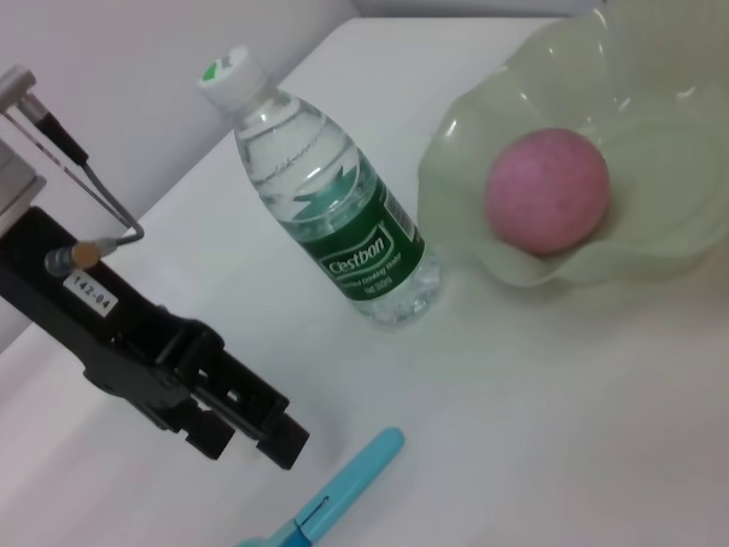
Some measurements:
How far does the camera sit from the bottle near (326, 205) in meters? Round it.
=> The camera is 0.37 metres from the bottle near (326, 205).
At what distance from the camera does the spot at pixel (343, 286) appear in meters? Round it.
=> Estimated at 0.42 metres.
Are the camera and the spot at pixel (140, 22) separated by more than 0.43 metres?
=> yes
